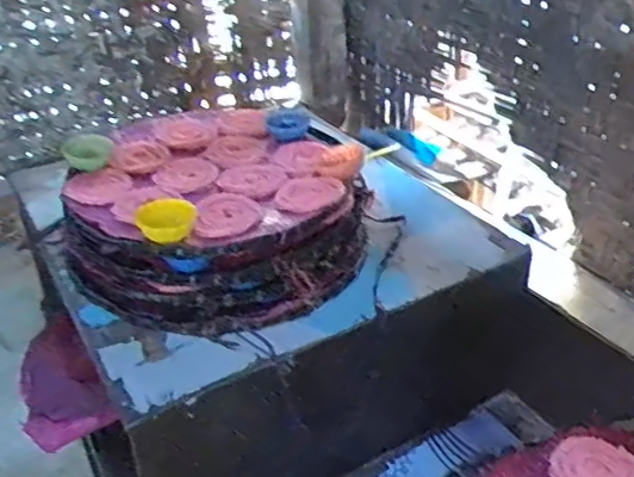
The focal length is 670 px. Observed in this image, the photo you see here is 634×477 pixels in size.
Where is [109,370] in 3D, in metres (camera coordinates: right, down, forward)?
(-0.211, 0.133, 0.677)

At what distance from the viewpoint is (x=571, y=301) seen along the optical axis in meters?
0.966

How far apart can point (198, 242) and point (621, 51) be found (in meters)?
0.612

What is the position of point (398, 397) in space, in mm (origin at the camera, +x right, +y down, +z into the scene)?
(103, 201, 847)

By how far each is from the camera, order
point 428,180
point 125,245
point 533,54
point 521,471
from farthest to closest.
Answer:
point 428,180
point 533,54
point 125,245
point 521,471

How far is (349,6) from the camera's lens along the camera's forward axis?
1.362 metres

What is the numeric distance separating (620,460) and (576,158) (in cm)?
54.9

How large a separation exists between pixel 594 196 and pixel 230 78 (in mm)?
816

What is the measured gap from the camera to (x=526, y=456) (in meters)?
0.608

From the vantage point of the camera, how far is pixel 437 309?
78.8 cm

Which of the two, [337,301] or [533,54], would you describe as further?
[533,54]

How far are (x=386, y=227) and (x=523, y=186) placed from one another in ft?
1.451

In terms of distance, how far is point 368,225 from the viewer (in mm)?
851

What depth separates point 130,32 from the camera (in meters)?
1.297

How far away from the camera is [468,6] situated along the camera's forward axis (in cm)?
111.8

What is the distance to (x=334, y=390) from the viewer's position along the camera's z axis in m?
0.809

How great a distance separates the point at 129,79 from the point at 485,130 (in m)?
0.771

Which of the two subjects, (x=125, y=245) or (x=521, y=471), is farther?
(x=125, y=245)

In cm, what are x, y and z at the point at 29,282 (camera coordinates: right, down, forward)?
(-48.1, 7.3, 111.9)

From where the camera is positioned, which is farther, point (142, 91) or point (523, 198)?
point (142, 91)

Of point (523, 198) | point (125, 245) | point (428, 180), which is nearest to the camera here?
point (125, 245)

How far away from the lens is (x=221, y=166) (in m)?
0.834

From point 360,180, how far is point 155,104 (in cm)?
71.4
